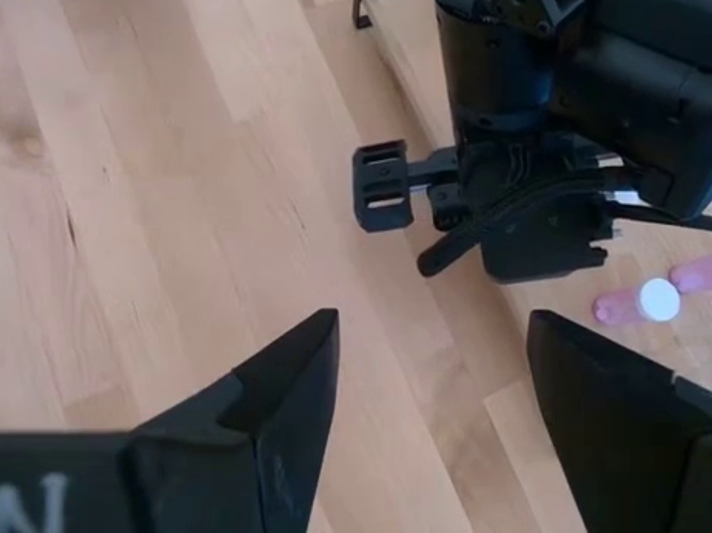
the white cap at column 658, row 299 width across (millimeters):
27
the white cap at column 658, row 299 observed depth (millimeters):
306
